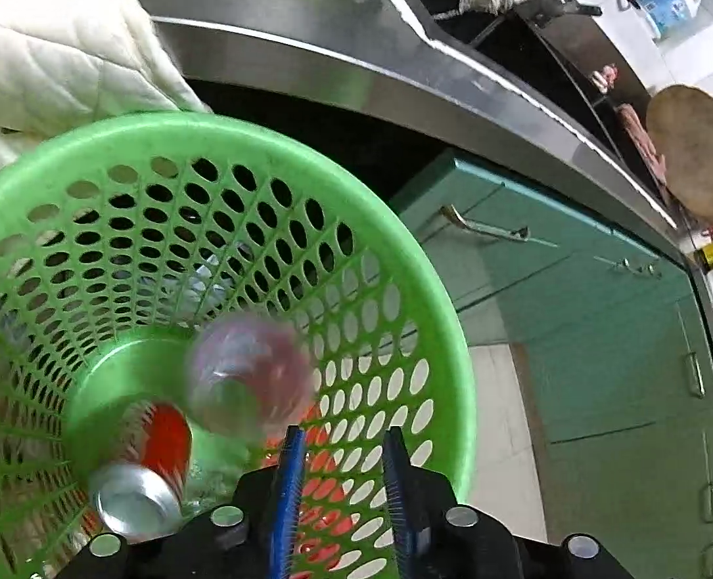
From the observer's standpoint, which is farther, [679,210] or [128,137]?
[679,210]

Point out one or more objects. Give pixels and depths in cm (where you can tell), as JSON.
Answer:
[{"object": "green bin", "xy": [426, 333], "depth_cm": 22.6}, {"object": "can", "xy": [147, 471], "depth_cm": 21.0}, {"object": "cup", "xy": [249, 376]}]

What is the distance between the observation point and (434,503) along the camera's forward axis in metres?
0.080

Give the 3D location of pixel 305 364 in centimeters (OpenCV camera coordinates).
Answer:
(-3.8, 5.6, 29.6)

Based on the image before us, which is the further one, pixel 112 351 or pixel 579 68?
pixel 579 68

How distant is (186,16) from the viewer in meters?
0.131

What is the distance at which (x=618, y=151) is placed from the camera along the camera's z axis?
0.485 m

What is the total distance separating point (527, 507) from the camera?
1135mm

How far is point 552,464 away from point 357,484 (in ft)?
4.131

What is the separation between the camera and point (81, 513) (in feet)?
0.671

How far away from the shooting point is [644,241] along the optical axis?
552 millimetres

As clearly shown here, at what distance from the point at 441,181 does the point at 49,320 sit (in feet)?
0.946

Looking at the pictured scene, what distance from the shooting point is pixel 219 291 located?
1.005 ft

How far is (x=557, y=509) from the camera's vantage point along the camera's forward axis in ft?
3.731

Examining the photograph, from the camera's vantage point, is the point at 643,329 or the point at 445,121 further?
the point at 643,329

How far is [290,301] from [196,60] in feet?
0.600

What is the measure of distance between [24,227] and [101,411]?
0.219 metres

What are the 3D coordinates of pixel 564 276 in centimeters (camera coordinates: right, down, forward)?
(34.7, -3.0, 61.4)
